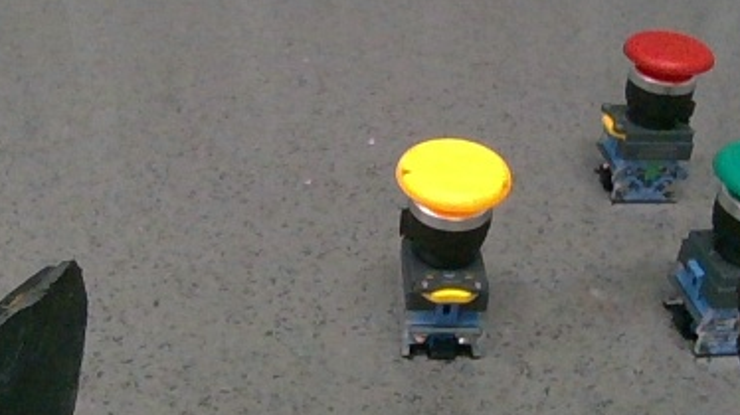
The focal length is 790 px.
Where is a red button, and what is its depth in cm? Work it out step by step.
Position in the image: (671, 58)
Edges: (628, 56), (713, 56)
Span in the image = 713 − 628 = 85 px
True span ≈ 3.6 cm
Depth = focal length × true span ÷ span in the image = 790 × 3.6 ÷ 85 = 33.5 cm
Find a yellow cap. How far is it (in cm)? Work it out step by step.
Position in the image: (456, 176)
Edges: (396, 177), (511, 177)
Span in the image = 511 − 396 = 115 px
True span ≈ 3.9 cm
Depth = focal length × true span ÷ span in the image = 790 × 3.9 ÷ 115 = 26.8 cm
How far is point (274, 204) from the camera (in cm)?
37.4
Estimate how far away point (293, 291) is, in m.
0.323
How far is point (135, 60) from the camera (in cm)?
50.9
